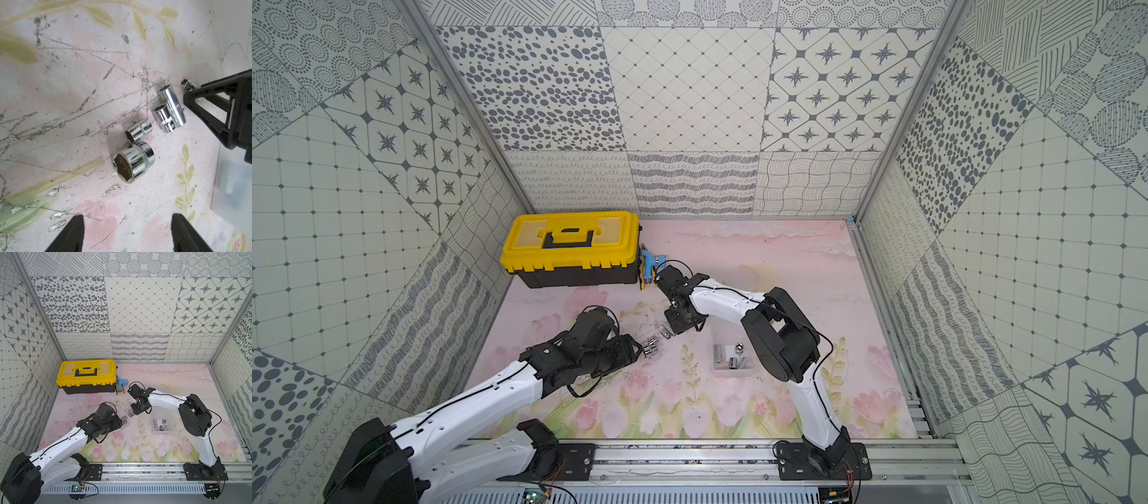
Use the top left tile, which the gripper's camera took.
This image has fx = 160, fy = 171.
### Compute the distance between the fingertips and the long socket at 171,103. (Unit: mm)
Approximately 127 millimeters.

